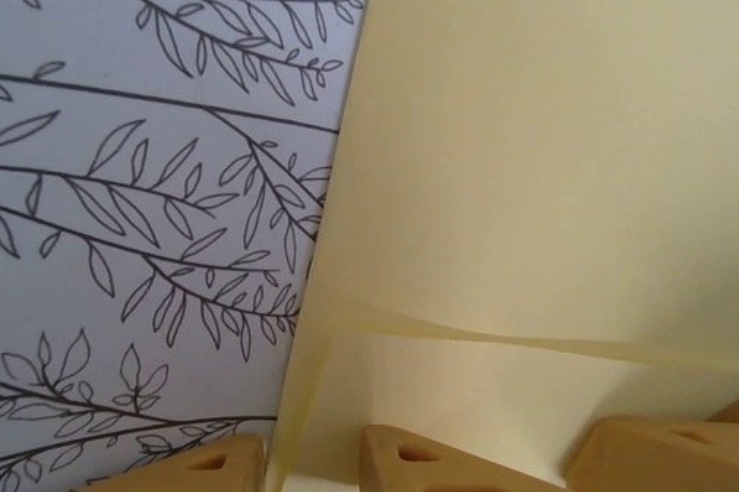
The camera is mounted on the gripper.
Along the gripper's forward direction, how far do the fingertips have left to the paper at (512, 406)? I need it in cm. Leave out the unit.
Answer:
2.0
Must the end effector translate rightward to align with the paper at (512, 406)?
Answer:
yes
